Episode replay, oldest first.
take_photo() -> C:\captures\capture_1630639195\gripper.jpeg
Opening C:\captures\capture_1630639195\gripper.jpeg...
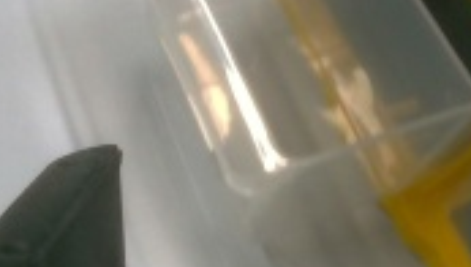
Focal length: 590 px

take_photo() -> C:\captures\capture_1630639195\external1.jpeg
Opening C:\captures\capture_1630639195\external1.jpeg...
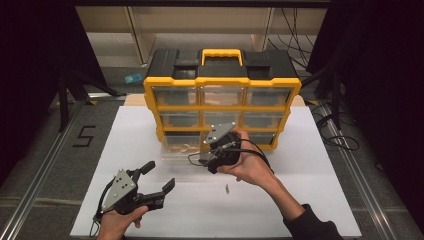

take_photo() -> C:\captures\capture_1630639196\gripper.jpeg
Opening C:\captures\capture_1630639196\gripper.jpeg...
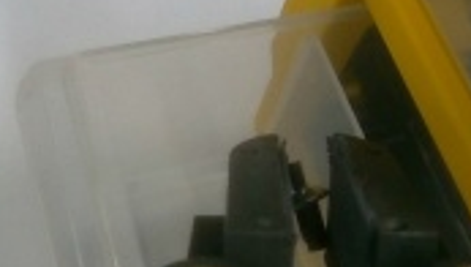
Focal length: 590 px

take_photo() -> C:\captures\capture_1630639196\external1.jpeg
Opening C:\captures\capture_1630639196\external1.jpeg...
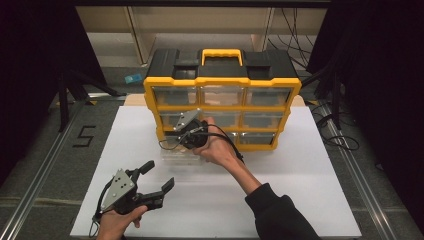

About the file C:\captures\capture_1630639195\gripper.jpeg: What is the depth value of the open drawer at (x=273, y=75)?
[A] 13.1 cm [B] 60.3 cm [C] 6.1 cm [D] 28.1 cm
D
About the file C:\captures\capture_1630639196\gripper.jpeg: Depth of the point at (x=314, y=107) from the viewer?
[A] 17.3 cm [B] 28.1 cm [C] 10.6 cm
A
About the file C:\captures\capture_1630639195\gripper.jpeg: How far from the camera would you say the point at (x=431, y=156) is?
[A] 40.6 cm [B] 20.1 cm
B
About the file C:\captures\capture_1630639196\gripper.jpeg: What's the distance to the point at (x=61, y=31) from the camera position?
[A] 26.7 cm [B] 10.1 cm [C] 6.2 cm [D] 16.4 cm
A
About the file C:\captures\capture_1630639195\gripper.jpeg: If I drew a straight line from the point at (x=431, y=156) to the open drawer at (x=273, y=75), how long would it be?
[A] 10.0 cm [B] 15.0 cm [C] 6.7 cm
A
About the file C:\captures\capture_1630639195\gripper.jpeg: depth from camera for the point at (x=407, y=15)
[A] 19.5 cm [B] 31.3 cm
A
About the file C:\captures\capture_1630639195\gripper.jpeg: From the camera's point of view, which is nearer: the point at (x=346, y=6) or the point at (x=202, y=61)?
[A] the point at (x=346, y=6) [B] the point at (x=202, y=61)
B
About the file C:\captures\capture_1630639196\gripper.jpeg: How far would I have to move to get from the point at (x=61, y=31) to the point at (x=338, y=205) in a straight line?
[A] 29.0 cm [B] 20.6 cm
B
